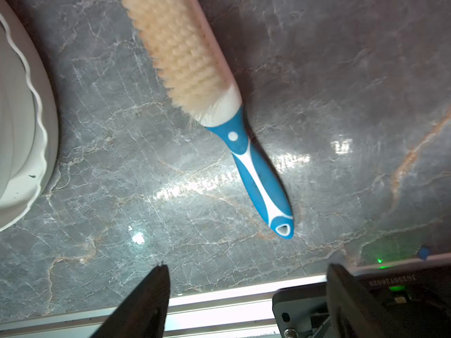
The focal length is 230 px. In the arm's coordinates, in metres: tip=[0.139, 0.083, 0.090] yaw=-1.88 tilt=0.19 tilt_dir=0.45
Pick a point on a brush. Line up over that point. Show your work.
Brush: at (217, 102)
Going straight down, the gripper lands at: (259, 189)
Gap right in the picture ≈ -0.024 m
Gap up in the picture ≈ 0.059 m
Picture right, in the arm's axes = (cos(yaw), sin(yaw)) = (cos(-1.88), sin(-1.88)) = (-0.304, -0.953)
Picture up, in the arm's axes = (-sin(yaw), cos(yaw)) = (0.953, -0.304)
Move = gap right · picture right + gap up · picture up = -0.024 · (-0.304, -0.953) + 0.059 · (0.953, -0.304) = (0.064, 0.005) m
Target = tip + move = (0.139, 0.083) + (0.064, 0.005) = (0.203, 0.088) m
Distance to move = √(0.064² + 0.005²) = 0.064 m
Lined up already (within 0.02 m)? 0.064 ≥ 0.02, so no
